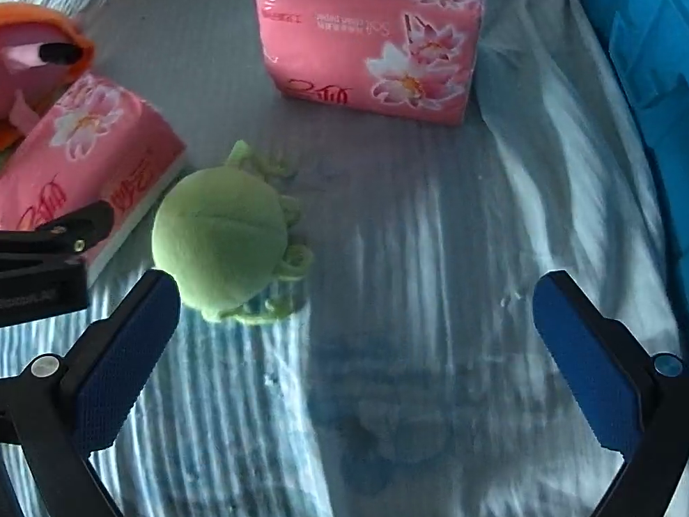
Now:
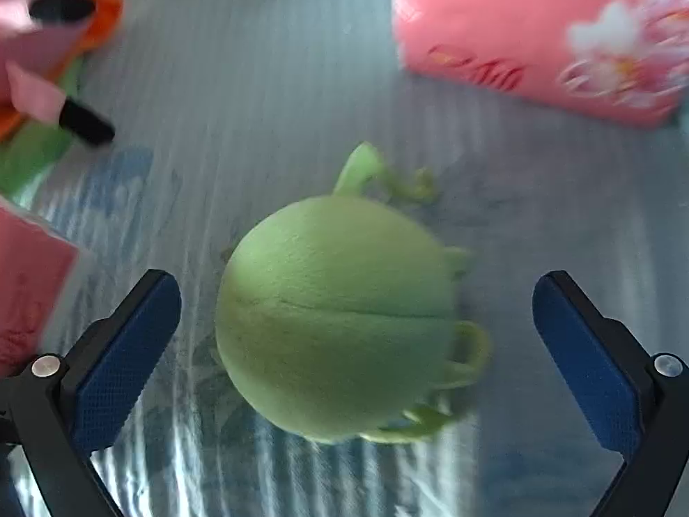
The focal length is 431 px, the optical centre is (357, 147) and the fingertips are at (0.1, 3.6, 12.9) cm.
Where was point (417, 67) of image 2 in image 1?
[286, 91]
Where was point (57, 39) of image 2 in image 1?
[50, 74]
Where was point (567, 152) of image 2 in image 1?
[387, 142]
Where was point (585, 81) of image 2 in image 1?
[387, 94]
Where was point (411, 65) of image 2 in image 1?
[282, 90]
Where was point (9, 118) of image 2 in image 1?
[13, 131]
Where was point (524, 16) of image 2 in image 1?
[335, 57]
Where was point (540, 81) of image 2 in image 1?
[360, 96]
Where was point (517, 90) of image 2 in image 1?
[348, 103]
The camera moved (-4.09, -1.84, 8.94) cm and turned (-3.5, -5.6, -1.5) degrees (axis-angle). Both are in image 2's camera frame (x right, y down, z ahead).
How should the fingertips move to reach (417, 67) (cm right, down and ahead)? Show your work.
In image 1: (286, 91)
Lens distortion: small
With the camera's turn undone = (286, 91) rotated by (3.5, 5.6, 1.5) degrees = (330, 63)
Shift in x = 330 − 417 = -87 px
Pixels from centre = 330 − 357 = -27 px
Depth = (focal length × move right − pixels from centre × move ahead) ÷ shift = (431 × (-4.09) − (-27) × 8.94) ÷ (-87) = (-1762.79 − (-241.38)) ÷ (-87) = -1521.41 ÷ (-87) = 17.5 cm
Right of the camera = (x − centre x) × depth ÷ focal length = (417 − 357) × 17.5 ÷ 431 = 2.4 cm
Down from the camera = (y − centre y) × depth ÷ focal length = (67 − 147) × 17.5 ÷ 431 = -3.2 cm
From the fingertips = (right, down, depth) − fingertips = (2.4, -3.2, 17.5) − (0.1, 3.6, 12.9) = (2.3, -6.8, 4.6) cm
Between the fingers? no
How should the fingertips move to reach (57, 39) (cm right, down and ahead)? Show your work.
In image 1: (50, 74)
Lens distortion: too large to triangulate
Depth by eye ≈ 16.5 cm
Right of the camera ≈ -14.4 cm
Down from the camera ≈ -5.2 cm
From the fingertips = (right, down, depth) − fingertips = (-14.4, -5.2, 16.5) − (0.1, 3.6, 12.9) = (-14.5, -8.8, 3.6) cm
Between the fingers? no
